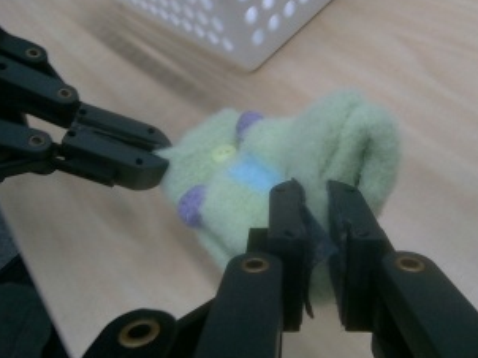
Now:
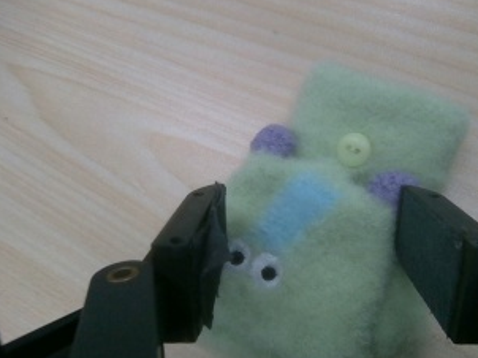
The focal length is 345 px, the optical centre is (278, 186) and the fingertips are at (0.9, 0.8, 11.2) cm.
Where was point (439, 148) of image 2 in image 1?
out of view
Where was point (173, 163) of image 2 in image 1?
out of view
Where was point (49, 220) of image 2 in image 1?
[441, 140]
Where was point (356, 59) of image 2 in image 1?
out of view
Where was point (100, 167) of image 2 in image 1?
out of view
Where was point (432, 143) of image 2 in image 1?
out of view
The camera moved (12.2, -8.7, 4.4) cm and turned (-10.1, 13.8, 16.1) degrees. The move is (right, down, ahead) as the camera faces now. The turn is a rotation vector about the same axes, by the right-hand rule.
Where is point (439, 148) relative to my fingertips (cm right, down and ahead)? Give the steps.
Same point in image 1: out of view, so can't triangulate
Depth ~ 12.2 cm
Right of the camera = (x - centre x) * depth / focal length = (439 - 278) * 12.2 / 345 = 5.7 cm
Down from the camera = (y - centre y) * depth / focal length = (148 - 186) * 12.2 / 345 = -1.3 cm
From the fingertips = (right, down, depth) - fingertips = (5.7, -1.3, 12.2) - (0.9, 0.8, 11.2) = (4.8, -2.1, 1.0) cm
Would closing now pinch that exact spot? no
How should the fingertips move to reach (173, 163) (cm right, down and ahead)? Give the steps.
Same point in image 1: out of view, so can't triangulate
Depth ~ 14.2 cm
Right of the camera = (x - centre x) * depth / focal length = (173 - 278) * 14.2 / 345 = -4.3 cm
Down from the camera = (y - centre y) * depth / focal length = (163 - 186) * 14.2 / 345 = -0.9 cm
From the fingertips = (right, down, depth) - fingertips = (-4.3, -0.9, 14.2) - (0.9, 0.8, 11.2) = (-5.2, -1.7, 3.0) cm
Would closing now pinch that exact spot? no
